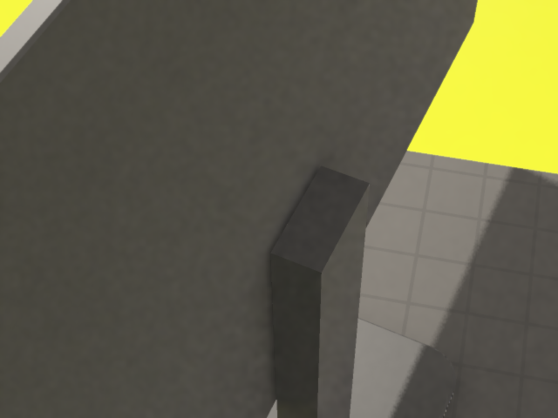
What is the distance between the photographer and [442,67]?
72.2 cm

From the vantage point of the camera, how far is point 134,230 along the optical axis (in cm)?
32.8

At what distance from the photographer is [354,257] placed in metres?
0.527

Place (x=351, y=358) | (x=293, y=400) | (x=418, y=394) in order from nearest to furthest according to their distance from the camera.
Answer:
1. (x=293, y=400)
2. (x=351, y=358)
3. (x=418, y=394)

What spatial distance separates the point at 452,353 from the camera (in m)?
0.759

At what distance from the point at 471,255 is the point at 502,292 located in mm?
38

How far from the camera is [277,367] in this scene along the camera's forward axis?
1.850 ft

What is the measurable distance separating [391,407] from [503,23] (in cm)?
128.1

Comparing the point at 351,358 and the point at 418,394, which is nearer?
the point at 351,358

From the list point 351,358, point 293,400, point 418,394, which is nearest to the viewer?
point 293,400

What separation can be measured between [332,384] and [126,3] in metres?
0.366

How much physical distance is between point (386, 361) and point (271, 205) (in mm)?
318

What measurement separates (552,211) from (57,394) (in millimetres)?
588

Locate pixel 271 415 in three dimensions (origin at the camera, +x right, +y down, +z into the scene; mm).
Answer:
(-5, 141, 723)

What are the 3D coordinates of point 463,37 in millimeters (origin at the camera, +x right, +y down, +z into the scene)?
(131, -123, 757)

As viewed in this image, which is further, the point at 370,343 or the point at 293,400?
the point at 370,343

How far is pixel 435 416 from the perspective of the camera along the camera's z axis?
72.0 cm

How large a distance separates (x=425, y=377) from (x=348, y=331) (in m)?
0.173

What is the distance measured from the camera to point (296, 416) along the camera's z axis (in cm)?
60.2

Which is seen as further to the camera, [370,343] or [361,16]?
[370,343]

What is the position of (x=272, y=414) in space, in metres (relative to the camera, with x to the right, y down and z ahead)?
(-0.004, 0.140, 0.723)

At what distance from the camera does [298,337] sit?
0.527 m

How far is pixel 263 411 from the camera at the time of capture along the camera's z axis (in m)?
0.583
